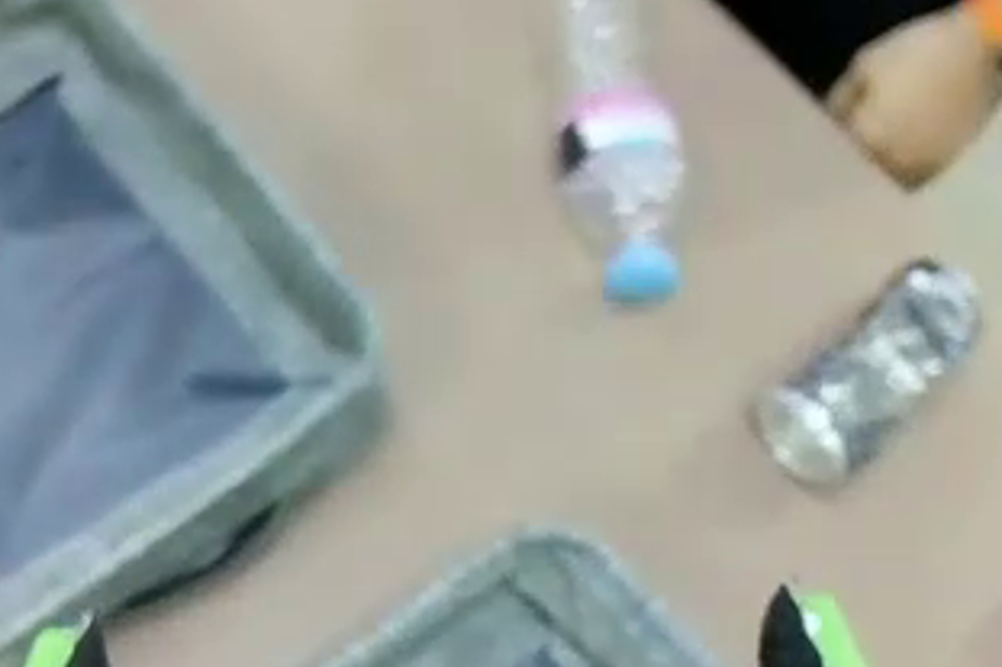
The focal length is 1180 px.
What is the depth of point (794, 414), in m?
0.485
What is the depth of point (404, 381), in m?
0.522
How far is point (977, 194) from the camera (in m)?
1.729
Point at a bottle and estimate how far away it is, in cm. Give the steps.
Position in the image: (620, 143)
Edge pixels: (562, 135), (678, 135)
Size in the image = 678 - 562 = 116 px
Actual size ≈ 5.4 cm
Distance from the camera = focal length * actual size / size in the image = 1180 * 5.4 / 116 = 54.9 cm
